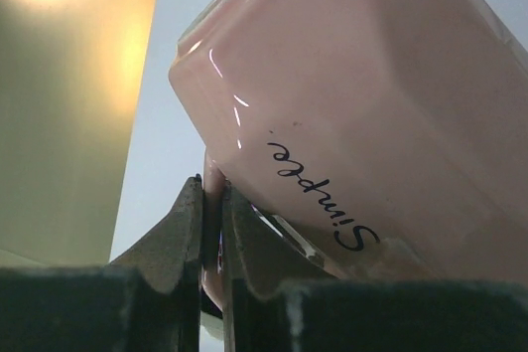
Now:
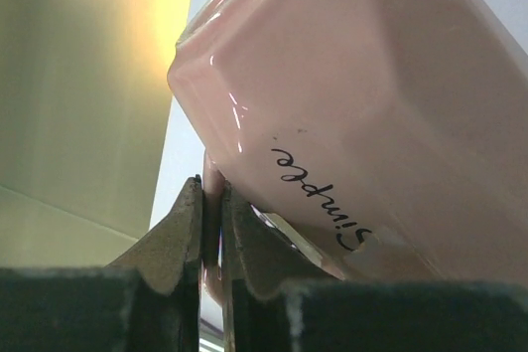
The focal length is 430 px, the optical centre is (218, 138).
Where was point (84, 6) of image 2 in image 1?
[41, 50]
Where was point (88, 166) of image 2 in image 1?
[43, 208]
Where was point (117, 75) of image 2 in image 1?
[73, 116]
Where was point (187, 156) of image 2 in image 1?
[144, 196]
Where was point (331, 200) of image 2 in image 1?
moved
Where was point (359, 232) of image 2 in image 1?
moved
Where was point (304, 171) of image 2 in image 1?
moved
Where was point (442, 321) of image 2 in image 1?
on the gripper
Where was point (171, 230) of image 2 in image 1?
on the gripper
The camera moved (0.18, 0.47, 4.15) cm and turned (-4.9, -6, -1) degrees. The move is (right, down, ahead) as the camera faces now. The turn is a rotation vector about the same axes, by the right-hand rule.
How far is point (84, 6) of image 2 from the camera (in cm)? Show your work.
Same point in image 1: (41, 50)
Lens distortion: small
Without the rotation = (41, 50) rotated by (4.9, 6, 1) degrees = (90, 12)
Parallax in x = 90 - 84 = 6 px, too small to triangulate
Depth ≈ 113.6 cm
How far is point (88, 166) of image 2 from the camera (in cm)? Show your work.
Same point in image 1: (43, 208)
Lens distortion: small
Without the rotation = (43, 208) rotated by (4.9, 6, 1) degrees = (94, 166)
Parallax in x = 94 - 88 = 6 px, too small to triangulate
Depth ≈ 120.0 cm
